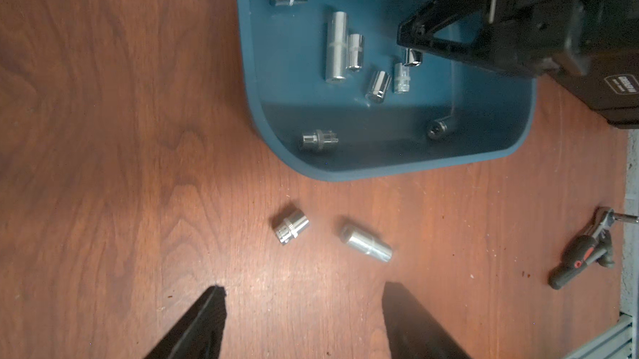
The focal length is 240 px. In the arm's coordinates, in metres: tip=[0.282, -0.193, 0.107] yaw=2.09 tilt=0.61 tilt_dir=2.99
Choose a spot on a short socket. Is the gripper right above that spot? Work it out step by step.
Short socket: at (291, 228)
Going straight down, the gripper lands at: (257, 223)
Offset right in the picture ≈ 0.022 m
Offset up in the picture ≈ -0.002 m
Picture right, in the arm's axes = (cos(yaw), sin(yaw)) = (cos(2.09), sin(2.09)) = (-0.496, 0.868)
Picture up, in the arm's axes = (-sin(yaw), cos(yaw)) = (-0.868, -0.496)
Move = offset right × picture right + offset up × picture up = 0.022 × (-0.496, 0.868) + (-0.002) × (-0.868, -0.496) = (-0.009, 0.020) m
Goal = tip + move = (0.282, -0.193) + (-0.009, 0.020) = (0.273, -0.173) m
Distance to move = √((-0.009)² + 0.020²) = 0.022 m
Lined up (within 0.02 m)? 0.022 ≥ 0.02, so no
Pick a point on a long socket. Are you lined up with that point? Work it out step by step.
Long socket: at (367, 242)
Going straight down, the gripper lands at: (257, 223)
Offset right in the picture ≈ 0.089 m
Offset up in the picture ≈ -0.021 m
Picture right, in the arm's axes = (cos(yaw), sin(yaw)) = (cos(2.09), sin(2.09)) = (-0.496, 0.868)
Picture up, in the arm's axes = (-sin(yaw), cos(yaw)) = (-0.868, -0.496)
Move = offset right × picture right + offset up × picture up = 0.089 × (-0.496, 0.868) + (-0.021) × (-0.868, -0.496) = (-0.026, 0.088) m
Goal = tip + move = (0.282, -0.193) + (-0.026, 0.088) = (0.256, -0.105) m
Distance to move = √((-0.026)² + 0.088²) = 0.092 m
Lined up (within 0.02 m)? 0.092 ≥ 0.02, so no
